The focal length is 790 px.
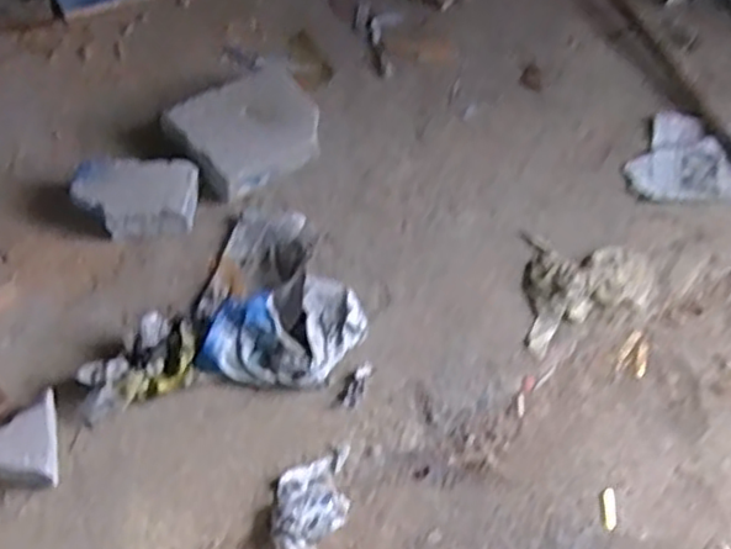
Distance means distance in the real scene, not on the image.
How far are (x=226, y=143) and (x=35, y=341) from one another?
473 millimetres

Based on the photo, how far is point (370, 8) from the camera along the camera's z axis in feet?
5.53

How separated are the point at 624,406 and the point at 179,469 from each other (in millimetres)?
735

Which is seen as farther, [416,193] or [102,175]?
[416,193]

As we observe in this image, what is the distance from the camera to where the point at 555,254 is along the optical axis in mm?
1428

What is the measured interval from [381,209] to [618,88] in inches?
22.22

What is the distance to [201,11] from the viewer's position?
1.61 m

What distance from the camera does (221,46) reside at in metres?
1.59

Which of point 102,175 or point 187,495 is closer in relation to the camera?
point 187,495

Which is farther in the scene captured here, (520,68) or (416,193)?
(520,68)

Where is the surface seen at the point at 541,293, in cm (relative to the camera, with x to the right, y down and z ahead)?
(30.2, 3.2, 138.5)

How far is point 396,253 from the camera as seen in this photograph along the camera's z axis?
141.1 centimetres

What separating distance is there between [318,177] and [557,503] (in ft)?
2.29

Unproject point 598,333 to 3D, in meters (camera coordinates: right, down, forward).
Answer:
(0.398, 0.101, 1.384)

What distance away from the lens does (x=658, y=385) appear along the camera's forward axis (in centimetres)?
137.2

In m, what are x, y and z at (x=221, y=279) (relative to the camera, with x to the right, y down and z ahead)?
(-0.245, 0.008, 1.336)

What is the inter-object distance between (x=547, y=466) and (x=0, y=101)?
119.1 cm

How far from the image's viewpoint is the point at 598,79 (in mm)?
1631

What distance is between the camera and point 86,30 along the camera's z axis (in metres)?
1.57

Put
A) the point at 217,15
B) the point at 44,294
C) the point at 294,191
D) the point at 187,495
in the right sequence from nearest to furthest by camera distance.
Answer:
1. the point at 187,495
2. the point at 44,294
3. the point at 294,191
4. the point at 217,15

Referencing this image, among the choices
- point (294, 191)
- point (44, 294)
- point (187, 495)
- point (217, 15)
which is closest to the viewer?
point (187, 495)

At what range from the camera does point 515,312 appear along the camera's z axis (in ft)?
4.51

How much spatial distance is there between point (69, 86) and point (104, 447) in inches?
28.76
